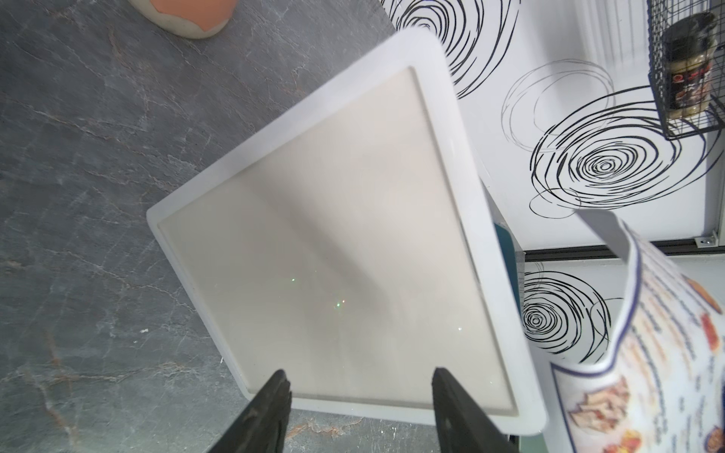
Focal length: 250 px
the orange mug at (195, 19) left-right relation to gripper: left
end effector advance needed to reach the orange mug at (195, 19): 186 mm
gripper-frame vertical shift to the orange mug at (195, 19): 137 mm up
